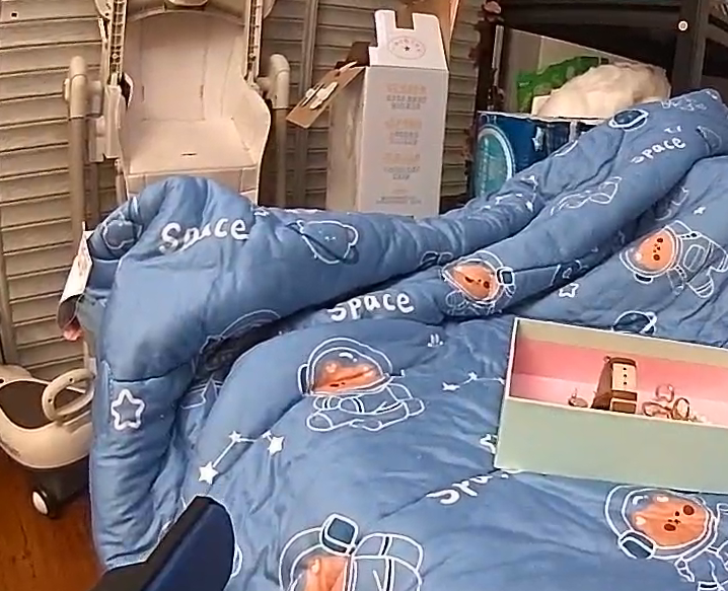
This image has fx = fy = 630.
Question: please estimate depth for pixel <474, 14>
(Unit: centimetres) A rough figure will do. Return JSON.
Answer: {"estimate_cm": 127}

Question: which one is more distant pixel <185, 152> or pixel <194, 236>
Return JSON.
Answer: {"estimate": "pixel <185, 152>"}

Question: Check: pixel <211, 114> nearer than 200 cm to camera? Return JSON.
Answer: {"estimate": true}

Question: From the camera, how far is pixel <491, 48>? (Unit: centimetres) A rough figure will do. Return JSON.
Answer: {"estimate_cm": 122}

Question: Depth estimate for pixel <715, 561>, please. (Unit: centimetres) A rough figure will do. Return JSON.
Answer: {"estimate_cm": 27}

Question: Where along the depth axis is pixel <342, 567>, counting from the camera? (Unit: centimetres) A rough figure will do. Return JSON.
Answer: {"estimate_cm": 31}

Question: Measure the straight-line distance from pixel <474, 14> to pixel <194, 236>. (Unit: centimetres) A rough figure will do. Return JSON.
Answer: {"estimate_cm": 104}

